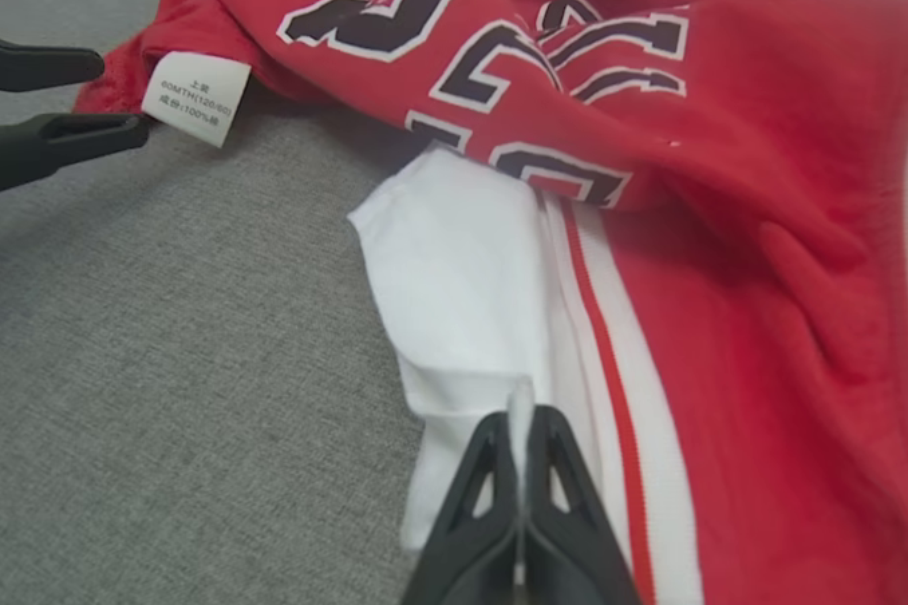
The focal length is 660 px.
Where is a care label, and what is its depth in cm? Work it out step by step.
Pixel: (198, 80)
Opposite edges: (180, 128), (209, 55)
Size in the image = √((209 - 180)² + (128 - 55)²) = 79 px
Actual size ≈ 2.5 cm
Depth = focal length · actual size / size in the image = 660 · 2.5 / 79 = 20.9 cm
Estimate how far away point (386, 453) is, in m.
0.14
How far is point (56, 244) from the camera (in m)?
0.19
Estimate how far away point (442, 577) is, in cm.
7.2
